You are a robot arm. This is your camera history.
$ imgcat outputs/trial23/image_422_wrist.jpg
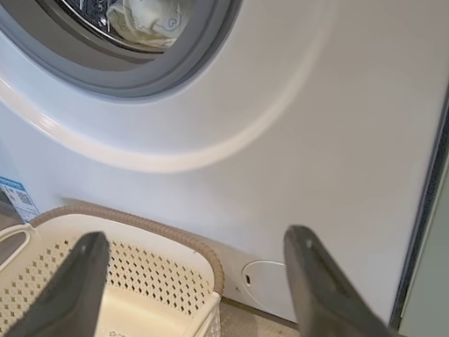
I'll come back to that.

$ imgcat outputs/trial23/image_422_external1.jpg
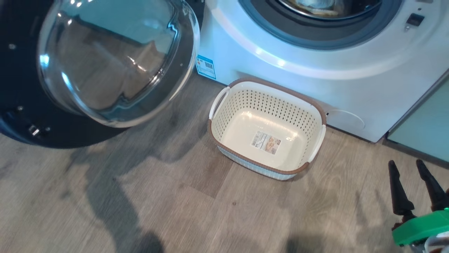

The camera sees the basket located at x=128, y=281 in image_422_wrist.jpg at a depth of 0.594 m.
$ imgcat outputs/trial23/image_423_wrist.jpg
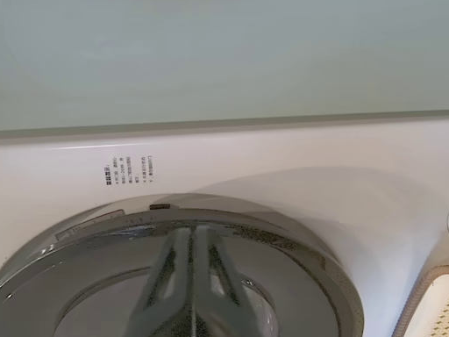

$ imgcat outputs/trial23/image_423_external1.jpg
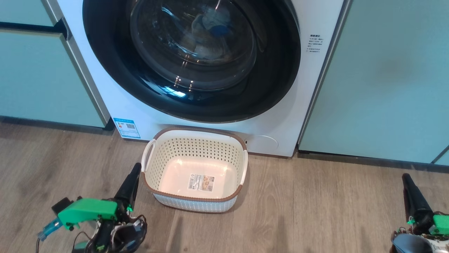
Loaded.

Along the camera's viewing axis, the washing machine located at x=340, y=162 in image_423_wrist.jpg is 0.435 m out.
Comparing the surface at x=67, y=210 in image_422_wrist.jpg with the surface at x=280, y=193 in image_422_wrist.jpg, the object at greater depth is the surface at x=67, y=210 in image_422_wrist.jpg.
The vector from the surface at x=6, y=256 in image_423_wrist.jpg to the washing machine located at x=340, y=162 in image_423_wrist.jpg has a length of 0.351 m.
